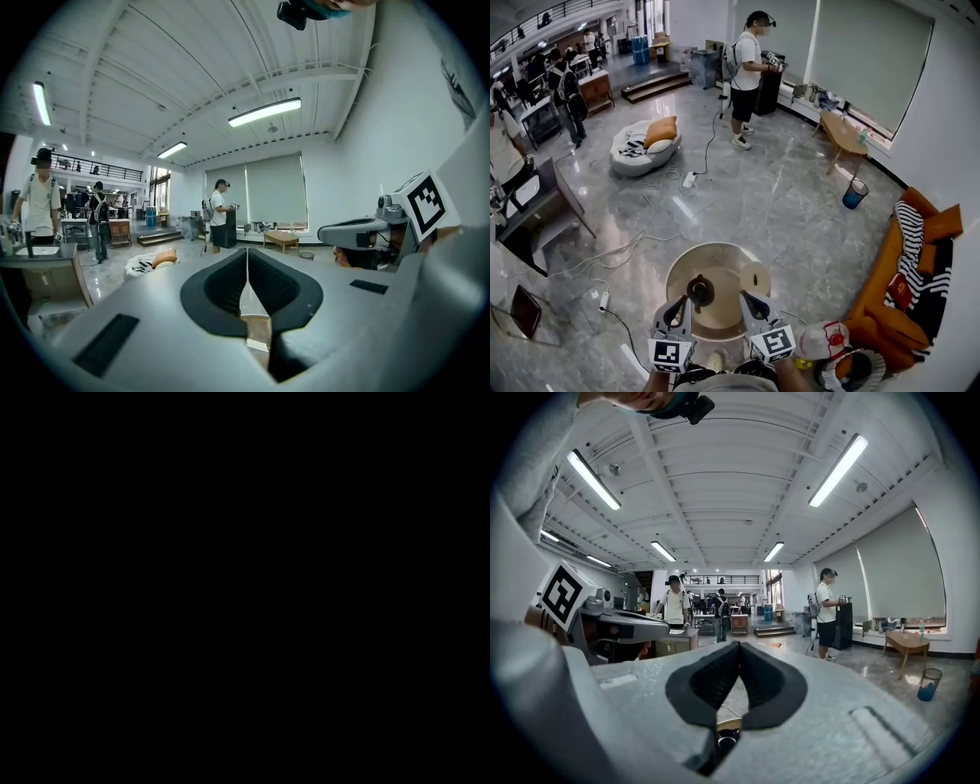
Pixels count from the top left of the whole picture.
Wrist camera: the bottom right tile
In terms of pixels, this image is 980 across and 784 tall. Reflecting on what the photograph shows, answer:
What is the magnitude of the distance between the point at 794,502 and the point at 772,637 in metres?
3.926

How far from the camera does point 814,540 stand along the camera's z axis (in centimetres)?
311.0

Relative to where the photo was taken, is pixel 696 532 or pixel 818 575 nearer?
pixel 696 532

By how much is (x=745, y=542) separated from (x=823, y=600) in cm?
261.3

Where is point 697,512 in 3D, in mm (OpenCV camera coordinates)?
(-817, -1477, 2101)

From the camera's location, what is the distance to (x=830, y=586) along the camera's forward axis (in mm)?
3165

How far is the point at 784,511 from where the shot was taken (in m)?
1.860

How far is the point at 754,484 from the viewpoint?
5.027 feet

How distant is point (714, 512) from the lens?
2169 mm

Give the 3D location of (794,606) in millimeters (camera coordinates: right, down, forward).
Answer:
(2630, 1023, 4965)

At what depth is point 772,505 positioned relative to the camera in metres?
1.960

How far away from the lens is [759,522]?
2504 mm

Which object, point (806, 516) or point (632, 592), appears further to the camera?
point (632, 592)

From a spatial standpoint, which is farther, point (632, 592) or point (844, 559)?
point (632, 592)

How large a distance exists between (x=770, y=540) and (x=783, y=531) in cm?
51.0

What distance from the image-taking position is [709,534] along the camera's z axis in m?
2.919

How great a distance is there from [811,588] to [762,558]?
2.201m

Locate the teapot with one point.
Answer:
(724,741)
